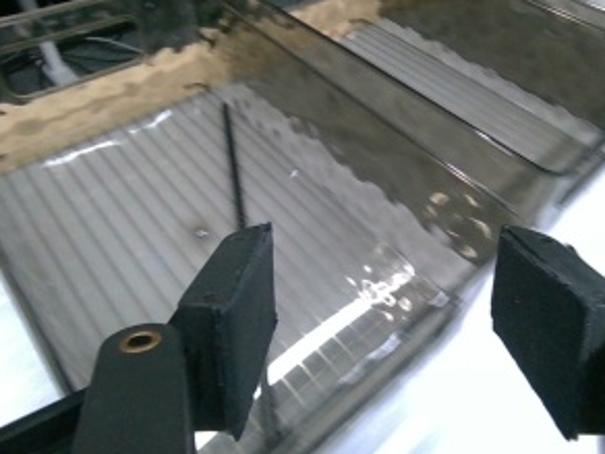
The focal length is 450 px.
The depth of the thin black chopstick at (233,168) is 288 mm.
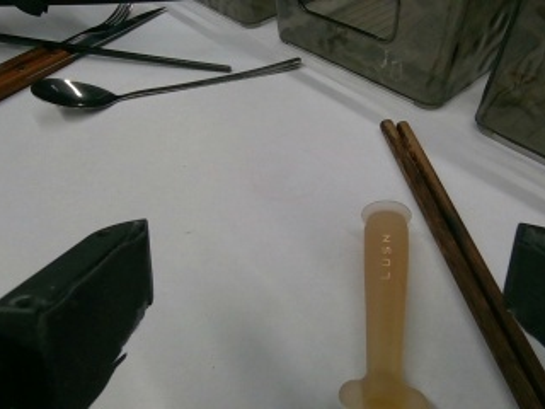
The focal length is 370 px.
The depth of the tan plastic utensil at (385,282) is 134 mm.
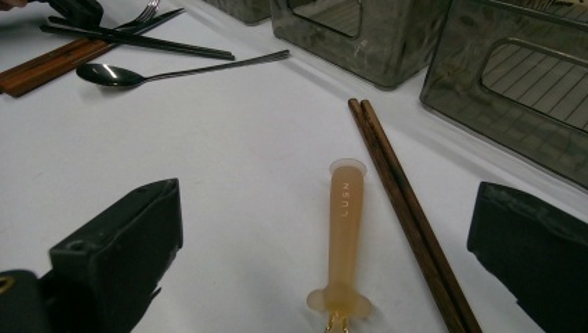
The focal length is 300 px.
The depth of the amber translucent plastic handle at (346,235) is 143 mm.
